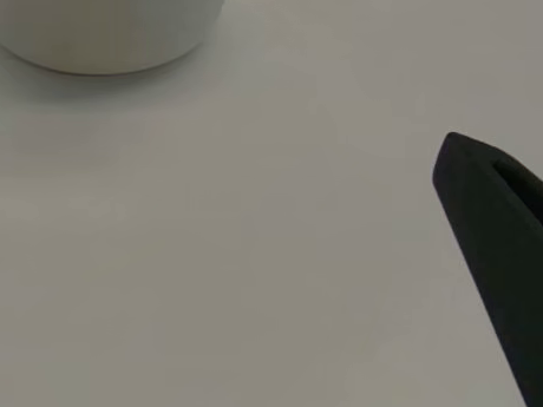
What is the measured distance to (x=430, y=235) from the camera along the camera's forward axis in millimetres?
266

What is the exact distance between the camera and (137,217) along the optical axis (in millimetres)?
256

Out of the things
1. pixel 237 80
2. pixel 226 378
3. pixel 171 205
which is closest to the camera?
pixel 226 378

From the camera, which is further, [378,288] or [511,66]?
[511,66]

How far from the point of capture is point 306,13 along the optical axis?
349 millimetres

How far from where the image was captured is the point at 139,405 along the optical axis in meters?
0.211

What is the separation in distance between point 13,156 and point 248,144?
0.087m

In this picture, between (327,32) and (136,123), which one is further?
(327,32)

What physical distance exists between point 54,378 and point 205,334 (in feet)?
0.152

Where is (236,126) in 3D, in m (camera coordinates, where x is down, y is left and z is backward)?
(-0.029, 0.014, -0.292)

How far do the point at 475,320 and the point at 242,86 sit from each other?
124 mm

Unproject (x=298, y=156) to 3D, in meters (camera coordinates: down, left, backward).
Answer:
(-0.017, -0.008, -0.285)

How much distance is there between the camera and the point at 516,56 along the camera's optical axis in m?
0.337

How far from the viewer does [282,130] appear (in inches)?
11.57

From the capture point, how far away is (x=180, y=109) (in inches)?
11.63

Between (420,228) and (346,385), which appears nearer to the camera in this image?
(346,385)

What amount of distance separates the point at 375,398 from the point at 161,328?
0.062m

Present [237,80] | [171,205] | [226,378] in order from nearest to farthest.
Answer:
[226,378] < [171,205] < [237,80]

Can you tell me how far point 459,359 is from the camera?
236 mm

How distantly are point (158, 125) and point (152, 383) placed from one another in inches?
4.26

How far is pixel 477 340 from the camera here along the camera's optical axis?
0.241 m

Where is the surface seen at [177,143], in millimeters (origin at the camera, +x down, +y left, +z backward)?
(-22, 35, -283)

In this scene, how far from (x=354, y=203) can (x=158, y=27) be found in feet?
0.327
